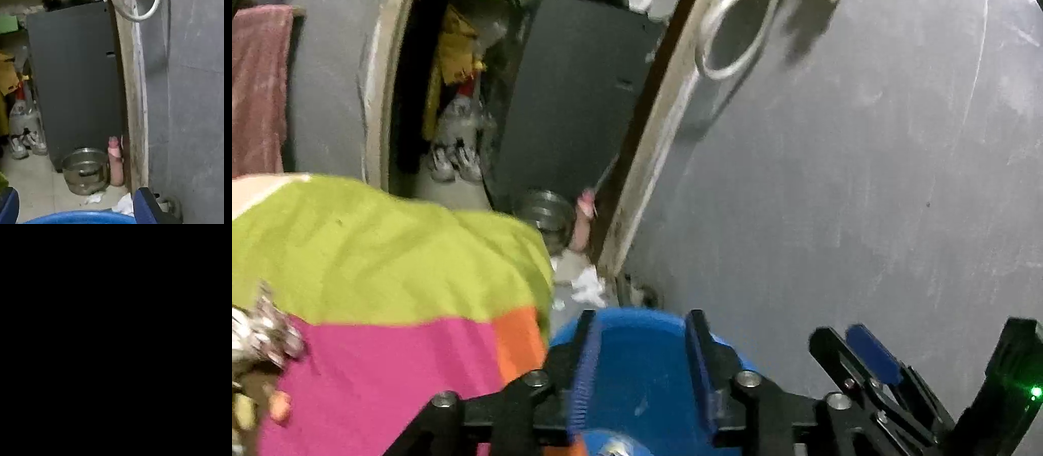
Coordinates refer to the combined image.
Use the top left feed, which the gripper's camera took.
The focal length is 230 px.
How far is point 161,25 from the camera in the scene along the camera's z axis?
2.488 ft

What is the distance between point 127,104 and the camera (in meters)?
0.86

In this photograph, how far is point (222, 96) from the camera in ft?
1.76

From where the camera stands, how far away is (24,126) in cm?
154.6

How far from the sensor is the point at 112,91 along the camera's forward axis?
3.838 ft

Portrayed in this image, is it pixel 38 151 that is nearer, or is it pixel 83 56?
pixel 83 56

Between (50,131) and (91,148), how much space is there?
230mm

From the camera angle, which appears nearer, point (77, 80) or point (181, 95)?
point (181, 95)

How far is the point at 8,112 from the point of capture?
160.4 cm

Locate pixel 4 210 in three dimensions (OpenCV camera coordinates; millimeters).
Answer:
(-46, 42, 86)

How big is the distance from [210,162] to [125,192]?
0.50 m

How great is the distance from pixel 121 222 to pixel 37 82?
2.874ft

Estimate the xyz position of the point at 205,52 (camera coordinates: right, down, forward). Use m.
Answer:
(0.251, -0.160, 0.570)

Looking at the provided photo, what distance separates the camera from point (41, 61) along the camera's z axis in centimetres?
103.0

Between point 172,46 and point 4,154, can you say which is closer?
point 172,46

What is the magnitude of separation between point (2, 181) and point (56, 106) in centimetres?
78.8

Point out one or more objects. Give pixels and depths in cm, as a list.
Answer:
- blue bucket (75, 219): 32.3 cm

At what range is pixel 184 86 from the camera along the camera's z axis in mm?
707
